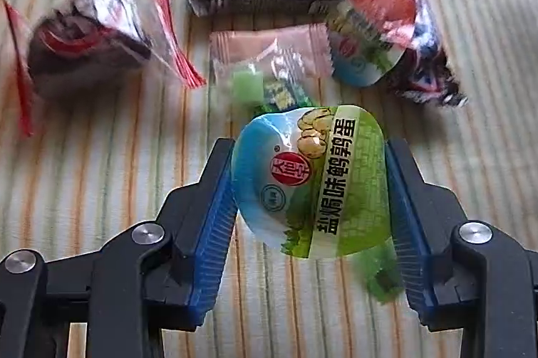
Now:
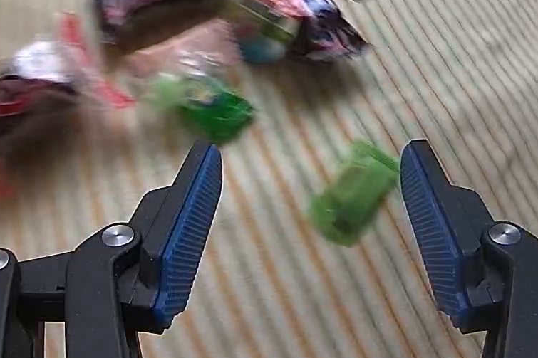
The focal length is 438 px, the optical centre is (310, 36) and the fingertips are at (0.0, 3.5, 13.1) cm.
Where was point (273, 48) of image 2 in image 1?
[368, 73]
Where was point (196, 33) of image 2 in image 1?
[293, 32]
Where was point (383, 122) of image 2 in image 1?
[456, 181]
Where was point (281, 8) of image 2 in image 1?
[388, 33]
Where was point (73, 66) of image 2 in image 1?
[152, 26]
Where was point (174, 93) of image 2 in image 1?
[252, 88]
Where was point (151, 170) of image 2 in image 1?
[200, 162]
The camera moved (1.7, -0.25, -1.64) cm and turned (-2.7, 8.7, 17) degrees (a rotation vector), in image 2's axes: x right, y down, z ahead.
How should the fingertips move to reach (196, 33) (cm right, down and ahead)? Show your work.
In image 1: (293, 32)
Lens distortion: too large to triangulate
Estimated depth ≈ 19.8 cm
Right of the camera ≈ -5.3 cm
Down from the camera ≈ -0.2 cm
From the fingertips = (right, down, depth) − fingertips = (-5.3, -0.2, 19.8) − (0.0, 3.5, 13.1) = (-5.3, -3.7, 6.7) cm
If I closed now, would that point be between the fingertips? no
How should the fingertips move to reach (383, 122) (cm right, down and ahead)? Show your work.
In image 1: (456, 181)
Lens distortion: too large to triangulate
Estimated depth ≈ 21.0 cm
Right of the camera = (x − centre x) × depth / focal length = (383 − 310) × 21.0 / 438 = 3.5 cm
Down from the camera = (y − centre y) × depth / focal length = (122 − 36) × 21.0 / 438 = 4.1 cm
From the fingertips = (right, down, depth) − fingertips = (3.5, 4.1, 21.0) − (0.0, 3.5, 13.1) = (3.5, 0.6, 7.9) cm
If I closed now, would that point be between the fingertips? no
